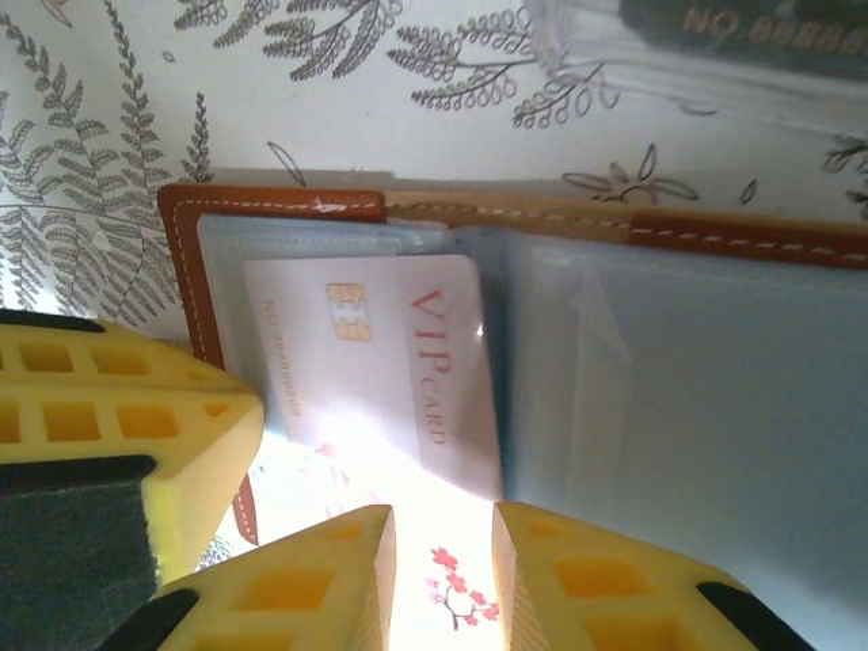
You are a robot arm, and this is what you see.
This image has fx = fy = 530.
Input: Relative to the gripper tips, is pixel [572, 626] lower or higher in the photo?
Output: Lower.
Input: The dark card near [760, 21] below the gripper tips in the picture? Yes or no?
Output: No.
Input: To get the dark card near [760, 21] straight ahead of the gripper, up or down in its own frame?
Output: Up.
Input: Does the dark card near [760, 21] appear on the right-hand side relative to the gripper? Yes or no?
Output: Yes.
